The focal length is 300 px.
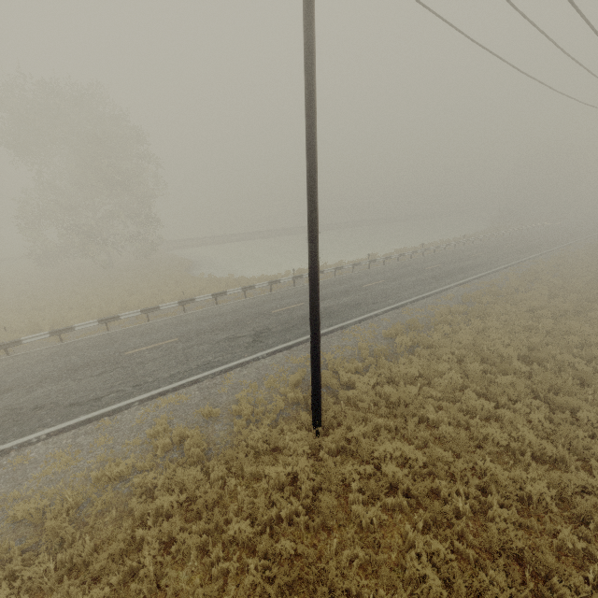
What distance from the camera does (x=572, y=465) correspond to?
7.15m

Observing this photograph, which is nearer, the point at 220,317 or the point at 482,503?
the point at 482,503

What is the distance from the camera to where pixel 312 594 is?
4.93 m

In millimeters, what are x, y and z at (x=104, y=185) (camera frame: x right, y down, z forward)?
(-16544, -9641, 25391)

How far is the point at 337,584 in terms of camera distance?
16.5 feet

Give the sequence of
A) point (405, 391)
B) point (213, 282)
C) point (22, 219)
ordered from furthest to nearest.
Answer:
1. point (22, 219)
2. point (213, 282)
3. point (405, 391)

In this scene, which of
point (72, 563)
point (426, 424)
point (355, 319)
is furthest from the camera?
point (355, 319)

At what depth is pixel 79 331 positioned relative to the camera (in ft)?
53.7

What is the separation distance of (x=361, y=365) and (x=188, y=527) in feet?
23.7

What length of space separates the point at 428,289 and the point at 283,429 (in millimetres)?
15075

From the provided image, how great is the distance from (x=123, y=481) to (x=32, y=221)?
30.3 meters

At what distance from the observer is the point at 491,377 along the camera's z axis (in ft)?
35.0

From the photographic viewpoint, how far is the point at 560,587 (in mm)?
4918

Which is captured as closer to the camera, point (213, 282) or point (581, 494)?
point (581, 494)

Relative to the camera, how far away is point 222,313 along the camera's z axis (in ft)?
56.6

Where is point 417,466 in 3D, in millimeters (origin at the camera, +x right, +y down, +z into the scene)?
(2851, 4045, 7211)

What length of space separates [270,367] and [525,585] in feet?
28.8

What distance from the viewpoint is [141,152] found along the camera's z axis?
2861 centimetres

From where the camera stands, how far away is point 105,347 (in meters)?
13.8

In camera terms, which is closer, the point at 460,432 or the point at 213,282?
the point at 460,432

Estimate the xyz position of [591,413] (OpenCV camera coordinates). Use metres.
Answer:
(8.17, 3.19, 8.34)
